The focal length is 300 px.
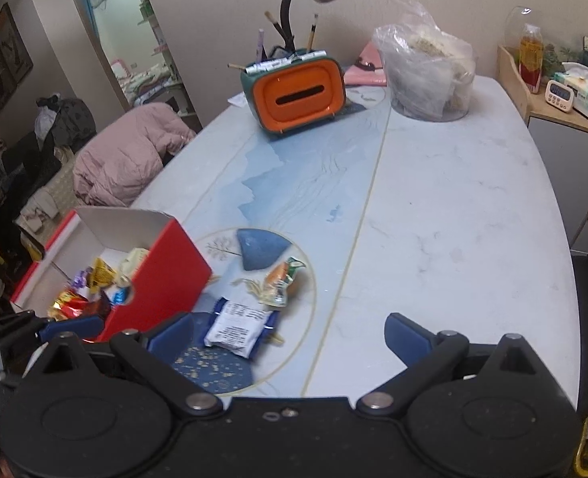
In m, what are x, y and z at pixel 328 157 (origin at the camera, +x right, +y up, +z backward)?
(0.060, 0.143, -0.512)

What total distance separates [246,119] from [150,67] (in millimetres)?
4003

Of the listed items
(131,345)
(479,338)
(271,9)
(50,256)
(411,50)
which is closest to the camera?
(131,345)

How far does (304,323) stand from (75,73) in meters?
2.160

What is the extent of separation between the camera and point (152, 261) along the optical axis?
0.295 m

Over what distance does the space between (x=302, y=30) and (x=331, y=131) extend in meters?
0.554

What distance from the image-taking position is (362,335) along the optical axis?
0.962 feet

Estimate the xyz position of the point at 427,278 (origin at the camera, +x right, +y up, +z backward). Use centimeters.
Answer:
(15.3, -4.5, -31.6)

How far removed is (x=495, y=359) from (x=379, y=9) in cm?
98.6

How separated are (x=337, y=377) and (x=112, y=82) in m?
2.336

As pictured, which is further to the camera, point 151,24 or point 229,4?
point 151,24

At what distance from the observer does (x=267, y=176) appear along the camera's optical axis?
0.514 metres

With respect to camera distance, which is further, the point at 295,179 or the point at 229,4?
the point at 229,4

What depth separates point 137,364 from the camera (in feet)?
0.216

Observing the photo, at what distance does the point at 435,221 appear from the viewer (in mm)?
366

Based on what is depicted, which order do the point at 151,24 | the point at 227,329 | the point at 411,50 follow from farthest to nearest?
the point at 151,24, the point at 411,50, the point at 227,329

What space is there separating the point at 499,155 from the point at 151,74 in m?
3.916

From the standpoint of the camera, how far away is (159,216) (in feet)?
1.103

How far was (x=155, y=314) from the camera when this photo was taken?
30.1 cm

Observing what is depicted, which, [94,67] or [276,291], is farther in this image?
[94,67]

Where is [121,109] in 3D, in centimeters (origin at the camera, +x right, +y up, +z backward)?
(-127.8, 97.3, -181.1)

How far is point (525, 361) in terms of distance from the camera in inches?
2.49

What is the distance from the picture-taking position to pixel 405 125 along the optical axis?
0.534 m
